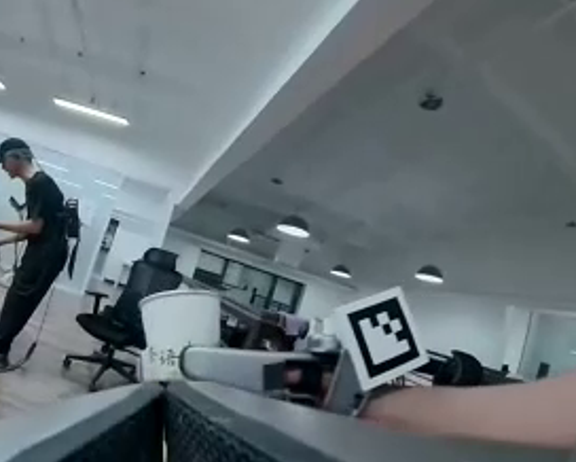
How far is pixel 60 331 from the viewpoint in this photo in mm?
2596

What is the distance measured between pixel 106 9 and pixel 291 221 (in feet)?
12.776

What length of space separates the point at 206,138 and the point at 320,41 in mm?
4614

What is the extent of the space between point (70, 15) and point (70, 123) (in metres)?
2.295

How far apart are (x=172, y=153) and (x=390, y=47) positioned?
396.2cm

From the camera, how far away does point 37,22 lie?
281.4cm

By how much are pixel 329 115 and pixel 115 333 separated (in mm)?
3317

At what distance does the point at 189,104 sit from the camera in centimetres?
468.3

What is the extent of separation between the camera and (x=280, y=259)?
6723mm

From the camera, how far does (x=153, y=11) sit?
9.499 ft

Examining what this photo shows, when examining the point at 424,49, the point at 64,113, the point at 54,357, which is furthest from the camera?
the point at 64,113

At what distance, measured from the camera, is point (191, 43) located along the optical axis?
3391mm

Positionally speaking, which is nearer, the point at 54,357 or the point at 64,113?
the point at 54,357

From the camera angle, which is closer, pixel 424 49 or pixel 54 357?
pixel 54 357

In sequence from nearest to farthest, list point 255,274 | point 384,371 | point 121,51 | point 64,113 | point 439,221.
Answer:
point 384,371 → point 121,51 → point 64,113 → point 439,221 → point 255,274

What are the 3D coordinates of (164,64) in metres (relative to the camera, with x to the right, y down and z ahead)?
(-1.527, -2.297, 3.811)

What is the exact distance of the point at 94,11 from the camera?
2809 millimetres

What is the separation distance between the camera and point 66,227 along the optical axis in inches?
64.65

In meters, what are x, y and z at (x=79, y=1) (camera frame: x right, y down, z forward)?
(-2.132, -2.731, 2.619)

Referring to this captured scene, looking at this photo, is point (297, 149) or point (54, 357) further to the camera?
point (297, 149)

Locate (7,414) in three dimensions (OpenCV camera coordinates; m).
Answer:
(-1.340, 1.015, 1.081)

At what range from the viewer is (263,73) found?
378.2 centimetres

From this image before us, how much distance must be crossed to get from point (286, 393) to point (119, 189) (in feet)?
18.664
